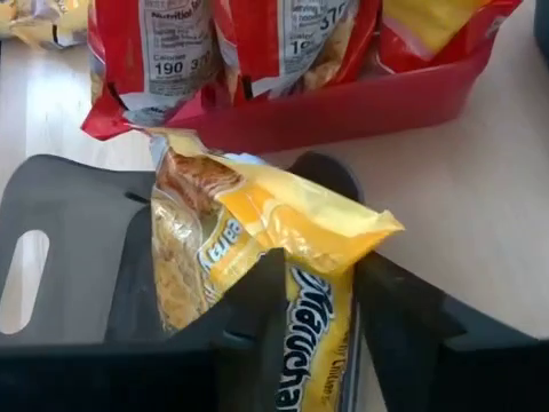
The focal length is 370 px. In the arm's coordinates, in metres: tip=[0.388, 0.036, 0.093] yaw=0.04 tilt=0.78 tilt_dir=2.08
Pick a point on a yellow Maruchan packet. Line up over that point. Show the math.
Yellow Maruchan packet: pixel (260, 218)
Going straight down, the gripper lands at: (326, 268)
Gap right in the image ≈ -0.017 m
Gap up in the image ≈ 0.014 m
Image right, in the arm's axes = (cos(yaw), sin(yaw)) = (cos(0.04), sin(0.04)) = (0.999, 0.040)
Image up, in the arm's axes = (-sin(yaw), cos(yaw)) = (-0.040, 0.999)
Move = gap right * image right + gap up * image up = -0.017 * (0.999, 0.040) + 0.014 * (-0.040, 0.999) = (-0.018, 0.013) m
Target = tip + move = (0.388, 0.036) + (-0.018, 0.013) = (0.370, 0.049) m
Distance to move = sqrt((-0.018)^2 + 0.013^2) = 0.022 m
Already lined up (within 0.02 m)? 0.022 >= 0.02, so no
